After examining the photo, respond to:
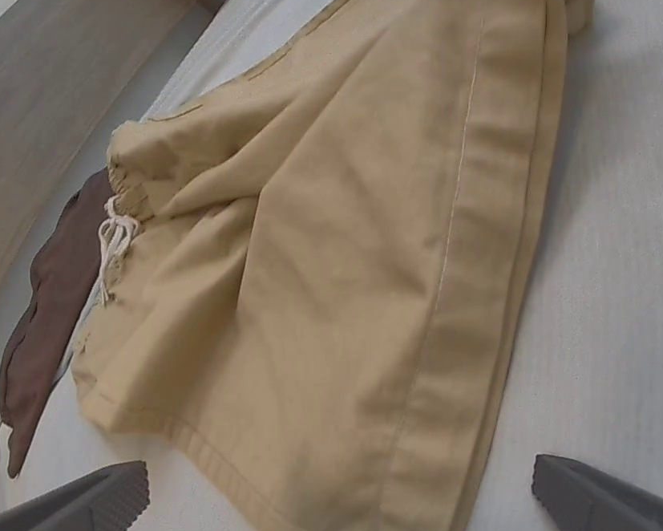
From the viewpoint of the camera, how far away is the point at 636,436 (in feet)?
0.232

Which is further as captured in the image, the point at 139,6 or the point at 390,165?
the point at 139,6

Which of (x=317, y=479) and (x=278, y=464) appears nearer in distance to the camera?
(x=317, y=479)

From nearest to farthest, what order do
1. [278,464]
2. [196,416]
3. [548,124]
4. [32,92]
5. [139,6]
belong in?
1. [548,124]
2. [278,464]
3. [196,416]
4. [32,92]
5. [139,6]

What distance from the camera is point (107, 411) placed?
0.657 ft

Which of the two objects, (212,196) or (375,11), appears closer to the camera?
(212,196)

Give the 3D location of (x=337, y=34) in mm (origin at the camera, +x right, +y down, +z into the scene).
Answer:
(5, -185, 308)

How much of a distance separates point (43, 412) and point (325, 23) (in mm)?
512

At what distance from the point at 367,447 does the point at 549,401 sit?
4.7cm

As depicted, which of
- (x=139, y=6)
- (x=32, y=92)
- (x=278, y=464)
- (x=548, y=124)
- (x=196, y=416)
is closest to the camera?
(x=548, y=124)

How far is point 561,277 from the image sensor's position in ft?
0.330

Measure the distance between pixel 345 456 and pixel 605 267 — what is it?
0.084m

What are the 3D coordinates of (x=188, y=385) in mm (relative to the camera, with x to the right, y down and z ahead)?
(-71, 59, 196)

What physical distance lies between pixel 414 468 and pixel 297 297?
0.251 ft

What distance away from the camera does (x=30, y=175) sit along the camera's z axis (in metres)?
0.842

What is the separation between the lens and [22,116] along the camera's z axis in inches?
32.68

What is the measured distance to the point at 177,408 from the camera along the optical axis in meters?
0.194

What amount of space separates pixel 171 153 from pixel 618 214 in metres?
0.261

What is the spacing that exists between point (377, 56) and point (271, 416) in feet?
0.443

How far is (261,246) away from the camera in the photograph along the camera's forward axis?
0.579ft

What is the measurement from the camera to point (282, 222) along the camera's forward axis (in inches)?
6.38

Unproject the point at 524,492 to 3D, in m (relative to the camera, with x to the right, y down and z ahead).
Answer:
(0.044, 0.051, 0.082)

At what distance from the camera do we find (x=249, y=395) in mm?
167
